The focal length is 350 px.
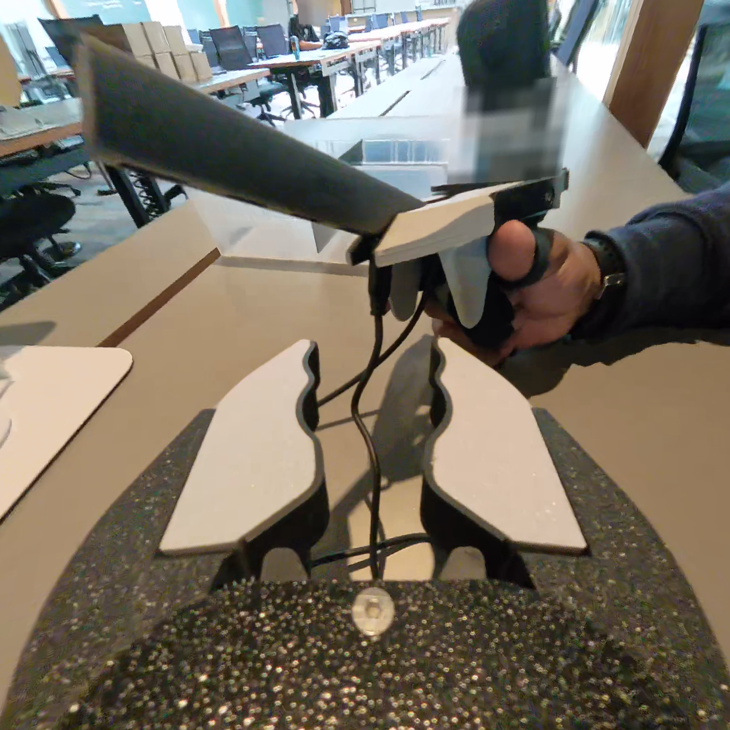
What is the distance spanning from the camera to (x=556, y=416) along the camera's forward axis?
0.229 m

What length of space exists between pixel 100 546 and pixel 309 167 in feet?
0.362

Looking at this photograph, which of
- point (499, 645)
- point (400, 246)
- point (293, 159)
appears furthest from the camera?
point (400, 246)

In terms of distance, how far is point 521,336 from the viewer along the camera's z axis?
0.782 feet

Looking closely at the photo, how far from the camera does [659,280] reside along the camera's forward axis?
23.7 cm

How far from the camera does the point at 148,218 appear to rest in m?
2.180

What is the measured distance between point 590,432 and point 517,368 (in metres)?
0.068

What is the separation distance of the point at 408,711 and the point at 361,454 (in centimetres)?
18.5

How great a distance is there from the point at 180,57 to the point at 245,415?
9.874 feet

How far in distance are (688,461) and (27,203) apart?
7.933 feet

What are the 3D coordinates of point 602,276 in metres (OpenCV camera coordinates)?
(0.161, -0.060, 0.234)

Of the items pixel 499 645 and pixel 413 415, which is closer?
pixel 499 645

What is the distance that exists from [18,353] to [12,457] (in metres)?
0.136

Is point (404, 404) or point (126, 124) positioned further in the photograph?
point (404, 404)

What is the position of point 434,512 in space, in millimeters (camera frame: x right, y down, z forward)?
(14, 30, 71)

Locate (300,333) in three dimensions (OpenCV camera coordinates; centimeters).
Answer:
(-5.7, -2.8, 32.0)

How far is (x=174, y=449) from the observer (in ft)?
0.264

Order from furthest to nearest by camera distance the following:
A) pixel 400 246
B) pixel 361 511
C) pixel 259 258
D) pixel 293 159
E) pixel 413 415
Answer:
pixel 259 258, pixel 413 415, pixel 361 511, pixel 400 246, pixel 293 159

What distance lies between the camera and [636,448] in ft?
0.675

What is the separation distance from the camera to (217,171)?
9.4 cm

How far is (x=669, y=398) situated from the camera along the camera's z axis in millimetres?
230

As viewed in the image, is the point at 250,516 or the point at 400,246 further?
the point at 400,246

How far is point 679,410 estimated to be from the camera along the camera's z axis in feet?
0.728
